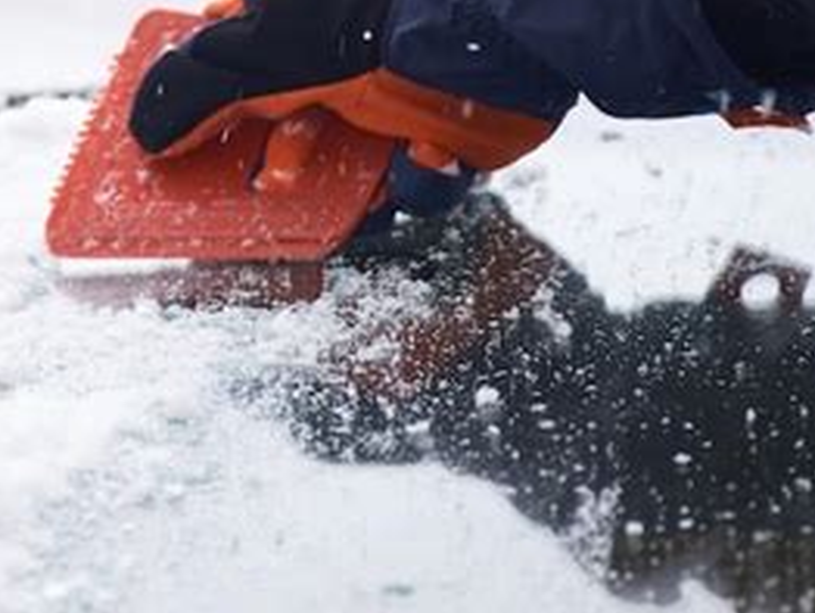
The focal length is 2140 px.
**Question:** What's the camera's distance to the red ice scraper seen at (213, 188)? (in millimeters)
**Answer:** 758 mm

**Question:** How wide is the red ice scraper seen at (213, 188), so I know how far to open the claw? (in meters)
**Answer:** 0.105 m

